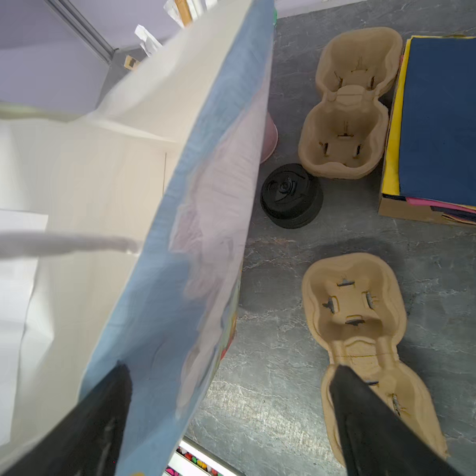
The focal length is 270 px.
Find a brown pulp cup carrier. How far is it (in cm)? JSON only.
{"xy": [341, 147], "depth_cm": 39.0}
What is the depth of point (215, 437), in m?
0.377
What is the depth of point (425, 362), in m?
0.305
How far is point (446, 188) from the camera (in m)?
0.288
